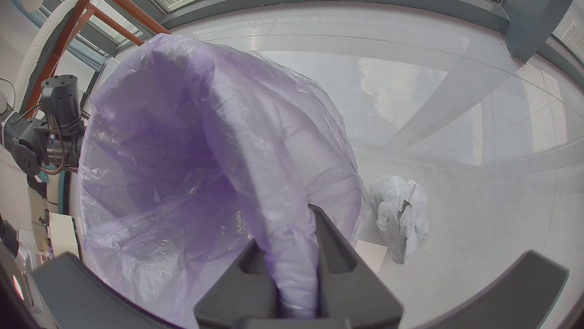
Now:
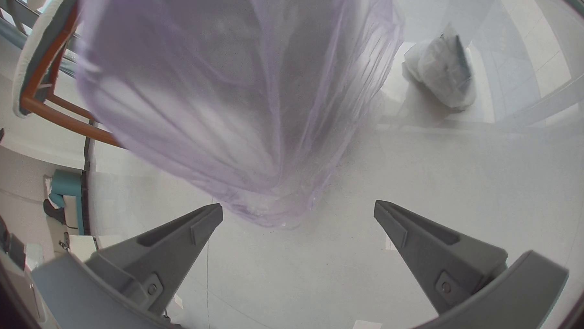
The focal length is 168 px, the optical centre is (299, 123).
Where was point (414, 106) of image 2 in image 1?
[367, 228]
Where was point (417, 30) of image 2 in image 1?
[400, 148]
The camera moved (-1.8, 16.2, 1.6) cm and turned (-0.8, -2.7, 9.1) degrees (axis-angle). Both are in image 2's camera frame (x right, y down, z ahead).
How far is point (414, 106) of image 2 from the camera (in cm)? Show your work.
In image 1: (367, 228)
Lens distortion: too large to triangulate
Estimated depth: about 20.1 cm
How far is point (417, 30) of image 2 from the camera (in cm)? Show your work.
In image 1: (400, 148)
Lens distortion: too large to triangulate
Estimated depth: about 21.8 cm
